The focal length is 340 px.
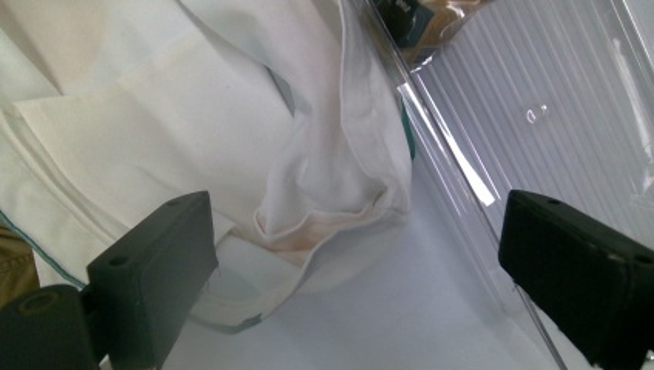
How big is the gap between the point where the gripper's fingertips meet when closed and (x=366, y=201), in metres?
0.080

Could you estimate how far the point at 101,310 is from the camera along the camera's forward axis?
0.205ft

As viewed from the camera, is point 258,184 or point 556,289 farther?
point 258,184

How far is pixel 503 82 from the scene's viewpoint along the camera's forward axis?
0.218 m

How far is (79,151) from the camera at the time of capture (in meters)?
0.207

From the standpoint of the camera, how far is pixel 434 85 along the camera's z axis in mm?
220

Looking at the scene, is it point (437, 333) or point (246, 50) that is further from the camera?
point (437, 333)

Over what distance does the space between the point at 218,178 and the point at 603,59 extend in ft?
0.873

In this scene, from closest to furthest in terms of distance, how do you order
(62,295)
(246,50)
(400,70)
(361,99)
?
(62,295)
(361,99)
(246,50)
(400,70)

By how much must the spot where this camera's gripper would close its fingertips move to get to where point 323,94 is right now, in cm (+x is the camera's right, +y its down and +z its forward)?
(-1.0, -4.9, 4.5)

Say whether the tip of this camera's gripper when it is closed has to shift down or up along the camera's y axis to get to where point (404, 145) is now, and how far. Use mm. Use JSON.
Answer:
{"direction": "up", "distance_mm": 27}

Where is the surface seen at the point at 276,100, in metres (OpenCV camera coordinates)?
(-0.034, -0.057, 0.228)

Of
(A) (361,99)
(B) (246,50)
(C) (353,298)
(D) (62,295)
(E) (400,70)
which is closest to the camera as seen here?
(D) (62,295)

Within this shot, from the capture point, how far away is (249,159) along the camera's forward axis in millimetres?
234

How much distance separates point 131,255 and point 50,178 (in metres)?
0.171

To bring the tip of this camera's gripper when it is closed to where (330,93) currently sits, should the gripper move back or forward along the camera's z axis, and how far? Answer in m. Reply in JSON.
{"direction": "forward", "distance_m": 0.046}

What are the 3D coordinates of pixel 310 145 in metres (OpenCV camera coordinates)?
(-0.008, -0.020, 0.174)

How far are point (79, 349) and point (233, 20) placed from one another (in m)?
0.158

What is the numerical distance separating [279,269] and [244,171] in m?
0.078

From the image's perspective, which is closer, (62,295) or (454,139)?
(62,295)

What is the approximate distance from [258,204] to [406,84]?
0.130m

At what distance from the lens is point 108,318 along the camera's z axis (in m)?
0.063

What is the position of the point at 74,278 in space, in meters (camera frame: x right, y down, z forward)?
(-0.120, 0.045, 0.159)

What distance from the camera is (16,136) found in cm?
18.5

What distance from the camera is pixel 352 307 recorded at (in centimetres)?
25.1

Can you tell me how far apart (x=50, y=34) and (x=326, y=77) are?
0.209 metres

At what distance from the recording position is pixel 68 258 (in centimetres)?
16.4
